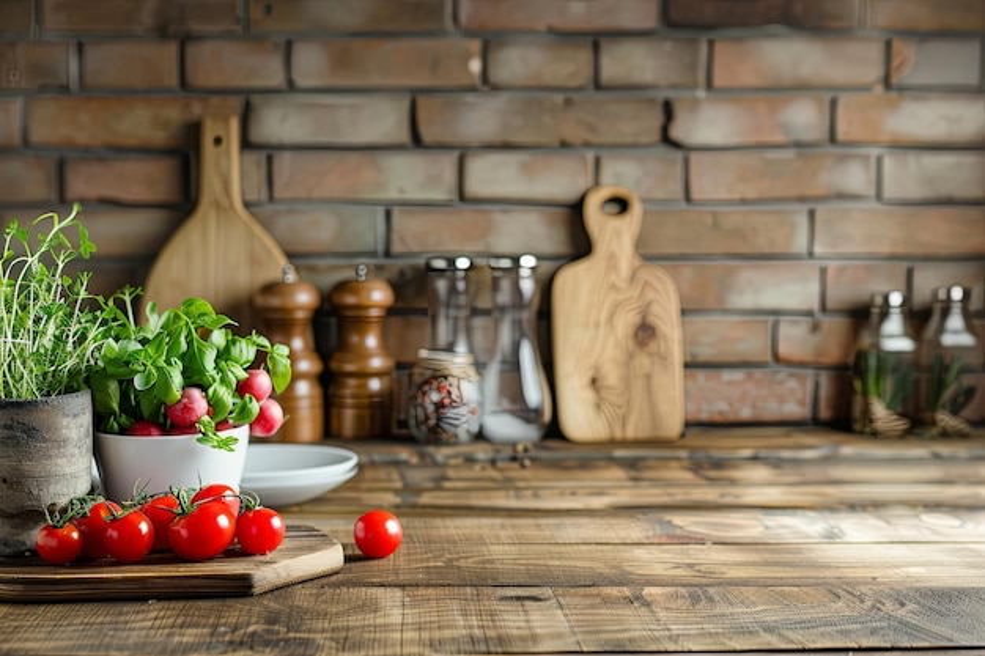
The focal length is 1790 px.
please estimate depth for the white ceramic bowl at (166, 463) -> 1.32 meters
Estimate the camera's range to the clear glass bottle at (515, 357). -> 1.67 meters
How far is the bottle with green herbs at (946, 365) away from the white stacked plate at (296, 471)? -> 0.65 meters
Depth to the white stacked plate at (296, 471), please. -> 1.45 meters
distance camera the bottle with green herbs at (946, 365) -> 1.71 meters
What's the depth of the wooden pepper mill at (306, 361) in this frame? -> 1.65 meters
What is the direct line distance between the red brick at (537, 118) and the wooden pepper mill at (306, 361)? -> 0.32 meters
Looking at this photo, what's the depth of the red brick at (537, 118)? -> 1.71 meters
